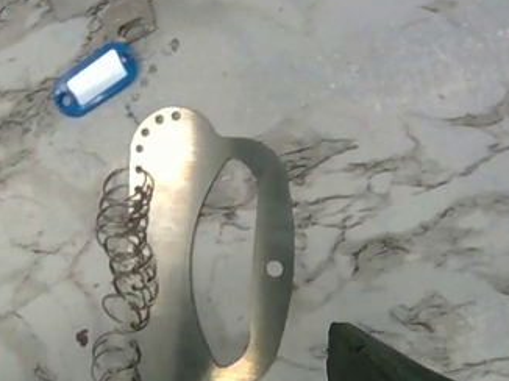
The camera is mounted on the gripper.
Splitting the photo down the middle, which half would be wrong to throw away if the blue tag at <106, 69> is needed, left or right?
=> Left
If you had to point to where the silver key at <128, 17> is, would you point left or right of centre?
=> Left
